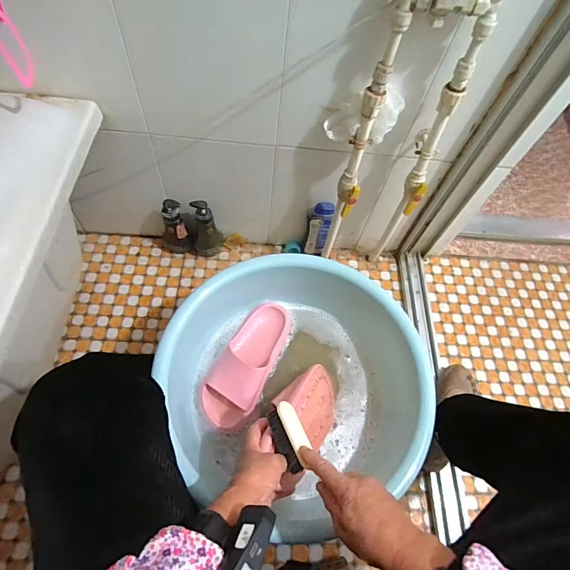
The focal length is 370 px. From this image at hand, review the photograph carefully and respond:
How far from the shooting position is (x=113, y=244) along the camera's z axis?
1006 millimetres

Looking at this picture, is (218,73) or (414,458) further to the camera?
(218,73)

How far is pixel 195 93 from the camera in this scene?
63.1 cm

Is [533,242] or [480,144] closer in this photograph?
[480,144]

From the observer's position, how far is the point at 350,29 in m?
0.536

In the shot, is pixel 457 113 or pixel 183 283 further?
pixel 183 283

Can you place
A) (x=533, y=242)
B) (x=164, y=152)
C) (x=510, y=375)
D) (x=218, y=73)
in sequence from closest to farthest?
(x=218, y=73) < (x=164, y=152) < (x=510, y=375) < (x=533, y=242)

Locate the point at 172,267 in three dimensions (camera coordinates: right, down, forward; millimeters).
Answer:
(-305, -48, 995)

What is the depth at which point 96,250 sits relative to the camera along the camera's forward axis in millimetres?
990

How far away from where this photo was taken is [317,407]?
64.3 cm

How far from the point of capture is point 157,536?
342mm

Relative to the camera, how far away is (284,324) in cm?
73.4

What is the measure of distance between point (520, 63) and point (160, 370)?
0.732 meters

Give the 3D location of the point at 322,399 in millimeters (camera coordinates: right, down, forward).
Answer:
(67, 208, 664)

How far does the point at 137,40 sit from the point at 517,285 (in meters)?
1.073

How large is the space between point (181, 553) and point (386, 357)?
491 mm

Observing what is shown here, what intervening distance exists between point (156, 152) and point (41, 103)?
0.696 feet

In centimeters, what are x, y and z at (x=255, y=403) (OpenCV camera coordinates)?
(-5.4, 21.5, 66.7)

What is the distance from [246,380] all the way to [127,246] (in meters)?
0.586

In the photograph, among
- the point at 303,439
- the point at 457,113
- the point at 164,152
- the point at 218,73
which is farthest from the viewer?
the point at 164,152

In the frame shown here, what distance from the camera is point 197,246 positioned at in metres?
0.974

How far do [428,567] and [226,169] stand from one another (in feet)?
2.642

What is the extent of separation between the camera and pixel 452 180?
79.2cm
